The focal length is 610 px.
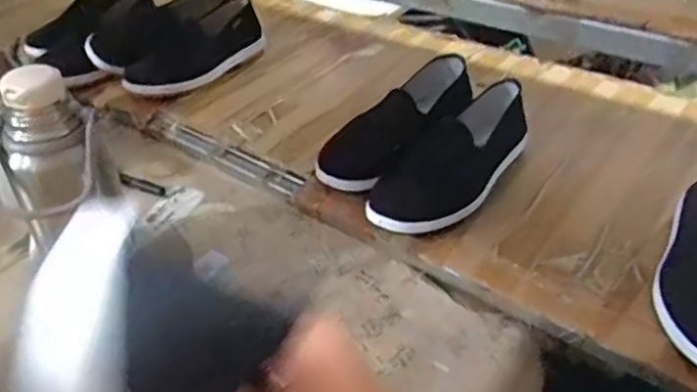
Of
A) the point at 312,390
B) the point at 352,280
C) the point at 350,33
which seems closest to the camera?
the point at 312,390

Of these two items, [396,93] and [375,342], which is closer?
[375,342]

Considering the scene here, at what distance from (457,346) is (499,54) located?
21.17 inches

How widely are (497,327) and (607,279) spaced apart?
0.395 ft

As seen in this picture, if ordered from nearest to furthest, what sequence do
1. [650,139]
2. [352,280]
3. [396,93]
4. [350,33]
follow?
[352,280], [396,93], [650,139], [350,33]

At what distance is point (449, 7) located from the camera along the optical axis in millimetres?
495

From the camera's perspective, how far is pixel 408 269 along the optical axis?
68.8 centimetres

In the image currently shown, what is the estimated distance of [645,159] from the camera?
3.059ft

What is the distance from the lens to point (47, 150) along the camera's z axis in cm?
55.1

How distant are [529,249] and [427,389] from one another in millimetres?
183

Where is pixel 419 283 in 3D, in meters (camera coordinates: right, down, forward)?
(0.077, 0.097, 0.673)

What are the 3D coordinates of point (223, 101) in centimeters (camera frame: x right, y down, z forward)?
(-19.6, -14.6, 95.4)

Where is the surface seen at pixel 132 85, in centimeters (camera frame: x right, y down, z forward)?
(-32.7, -16.5, 91.9)

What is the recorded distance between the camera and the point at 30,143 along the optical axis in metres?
0.542

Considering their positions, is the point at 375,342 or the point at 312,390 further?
the point at 375,342

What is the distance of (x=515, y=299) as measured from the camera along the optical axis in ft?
2.049

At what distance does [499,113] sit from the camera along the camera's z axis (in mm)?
822

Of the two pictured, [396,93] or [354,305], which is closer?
[354,305]

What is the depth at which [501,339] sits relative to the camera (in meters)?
0.620

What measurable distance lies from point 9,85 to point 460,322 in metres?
0.482

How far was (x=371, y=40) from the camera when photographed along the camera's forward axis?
1.094 m

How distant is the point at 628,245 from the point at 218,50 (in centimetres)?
70.4

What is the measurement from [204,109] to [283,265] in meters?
0.362
